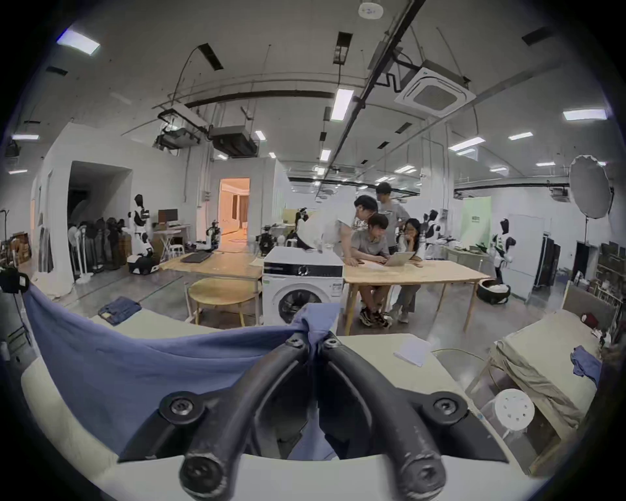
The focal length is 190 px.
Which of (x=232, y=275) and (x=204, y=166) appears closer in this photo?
(x=232, y=275)

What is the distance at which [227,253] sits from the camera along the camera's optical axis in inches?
74.00

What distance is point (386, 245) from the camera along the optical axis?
2.173 m

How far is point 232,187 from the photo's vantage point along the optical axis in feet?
19.697

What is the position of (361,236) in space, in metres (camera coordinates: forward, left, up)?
(2.103, -0.558, 0.167)

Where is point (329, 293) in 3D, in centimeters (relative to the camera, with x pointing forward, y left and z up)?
(133.6, -12.1, -31.6)

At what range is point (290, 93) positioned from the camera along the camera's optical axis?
2779mm

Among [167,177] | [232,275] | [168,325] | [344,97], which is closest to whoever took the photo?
[168,325]

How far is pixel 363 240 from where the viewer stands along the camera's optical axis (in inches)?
82.75

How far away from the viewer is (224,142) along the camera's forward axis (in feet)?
14.154

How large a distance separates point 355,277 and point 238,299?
1027 mm

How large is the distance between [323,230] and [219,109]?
6.107 m

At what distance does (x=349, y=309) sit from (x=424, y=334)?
1.100 meters

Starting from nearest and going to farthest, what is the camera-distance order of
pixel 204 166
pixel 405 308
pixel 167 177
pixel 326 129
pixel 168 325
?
pixel 168 325
pixel 405 308
pixel 167 177
pixel 204 166
pixel 326 129

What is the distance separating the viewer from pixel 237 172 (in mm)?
5625

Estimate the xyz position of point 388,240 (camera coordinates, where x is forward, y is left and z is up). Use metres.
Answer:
(2.282, -0.984, 0.132)

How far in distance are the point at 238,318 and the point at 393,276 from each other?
1626 millimetres

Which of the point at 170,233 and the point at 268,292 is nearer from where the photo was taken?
the point at 268,292

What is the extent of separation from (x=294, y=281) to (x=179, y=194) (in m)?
5.917

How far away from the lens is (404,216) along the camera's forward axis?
2299 mm

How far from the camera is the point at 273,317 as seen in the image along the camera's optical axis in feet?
4.476

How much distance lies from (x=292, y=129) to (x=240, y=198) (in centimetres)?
397.1

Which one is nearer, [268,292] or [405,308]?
[268,292]
